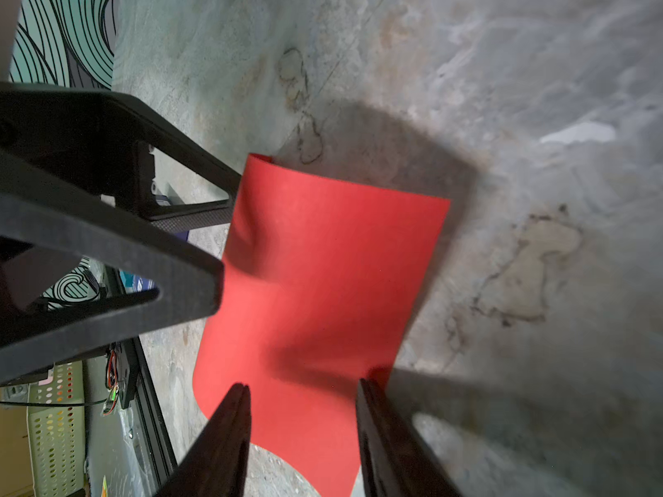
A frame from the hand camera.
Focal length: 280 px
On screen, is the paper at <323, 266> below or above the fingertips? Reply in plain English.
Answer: In the photo, the paper at <323, 266> is above the fingertips.
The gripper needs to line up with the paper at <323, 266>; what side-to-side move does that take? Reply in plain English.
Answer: Probably 7 millimetres to the right.
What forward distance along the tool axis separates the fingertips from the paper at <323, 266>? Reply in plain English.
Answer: Approx. 15 millimetres.
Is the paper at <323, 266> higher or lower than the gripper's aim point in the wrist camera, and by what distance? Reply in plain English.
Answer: Moving 42 millimetres up aligns it.
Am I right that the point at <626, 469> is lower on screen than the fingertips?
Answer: Yes.
